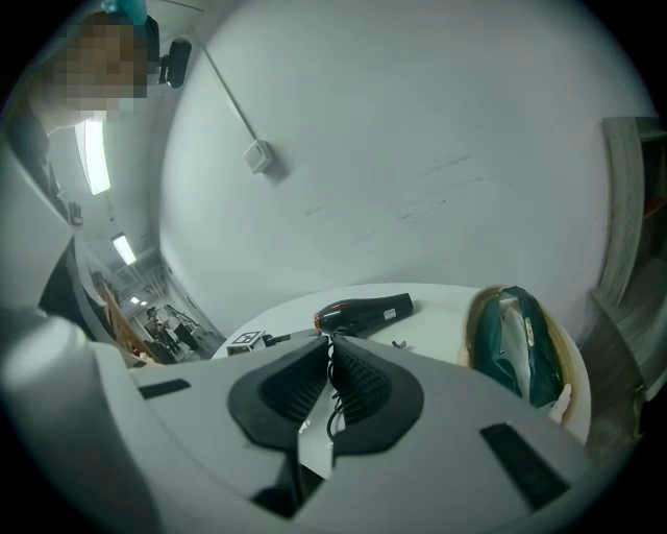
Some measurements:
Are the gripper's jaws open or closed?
The gripper's jaws look closed or nearly closed, with their tips together.

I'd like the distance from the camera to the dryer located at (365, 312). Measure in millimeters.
351 mm

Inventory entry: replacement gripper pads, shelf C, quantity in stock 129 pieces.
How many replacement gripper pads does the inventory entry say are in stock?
The entry lists 129 pieces in stock.

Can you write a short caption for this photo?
A gripper faces a white table holding a hair dryer and a lined basket beside a plain wall.

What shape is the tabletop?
The tabletop has a rounded shape with a curved edge.

